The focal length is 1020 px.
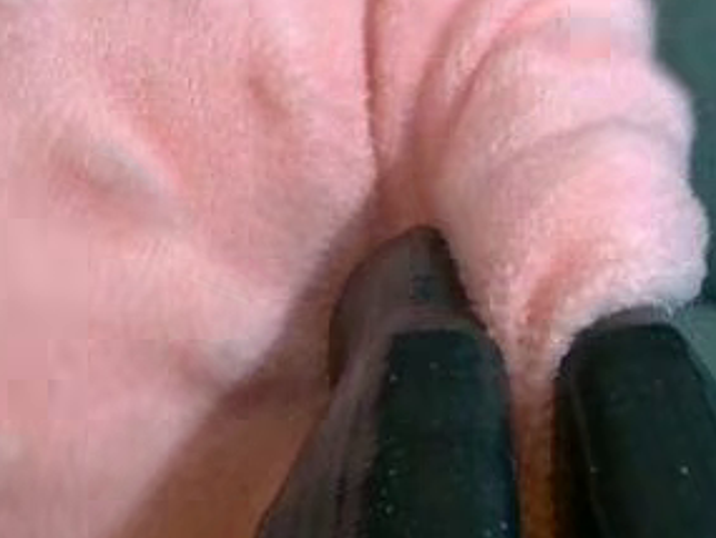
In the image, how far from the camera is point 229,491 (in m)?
0.09

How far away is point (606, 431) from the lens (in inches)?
2.64

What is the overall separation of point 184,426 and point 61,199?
0.97 inches

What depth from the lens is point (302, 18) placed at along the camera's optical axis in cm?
11.0

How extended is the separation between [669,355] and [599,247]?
0.038 feet

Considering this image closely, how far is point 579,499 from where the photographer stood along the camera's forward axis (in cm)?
6.7

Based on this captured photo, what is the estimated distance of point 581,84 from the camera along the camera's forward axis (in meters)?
0.10

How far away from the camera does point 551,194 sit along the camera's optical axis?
0.08 meters

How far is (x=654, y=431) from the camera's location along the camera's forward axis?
6.6 cm

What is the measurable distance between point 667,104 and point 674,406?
0.04m

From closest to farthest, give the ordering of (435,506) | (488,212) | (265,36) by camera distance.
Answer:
(435,506)
(488,212)
(265,36)

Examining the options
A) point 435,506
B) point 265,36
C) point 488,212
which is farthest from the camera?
point 265,36

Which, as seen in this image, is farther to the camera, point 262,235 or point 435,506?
point 262,235

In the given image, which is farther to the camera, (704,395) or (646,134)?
(646,134)

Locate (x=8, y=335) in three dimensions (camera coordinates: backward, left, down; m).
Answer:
(-0.091, 0.030, 0.006)

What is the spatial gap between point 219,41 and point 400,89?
0.065 feet

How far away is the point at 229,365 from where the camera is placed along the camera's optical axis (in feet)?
0.32

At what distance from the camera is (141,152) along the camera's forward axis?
0.334ft

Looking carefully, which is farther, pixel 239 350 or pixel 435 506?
pixel 239 350

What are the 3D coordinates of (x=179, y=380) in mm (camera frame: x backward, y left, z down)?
(-93, 16, 10)

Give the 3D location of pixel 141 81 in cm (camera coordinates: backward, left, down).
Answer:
(-10.4, 2.2, -1.9)

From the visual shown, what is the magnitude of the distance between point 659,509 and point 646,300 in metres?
0.02

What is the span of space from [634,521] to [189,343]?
47 mm
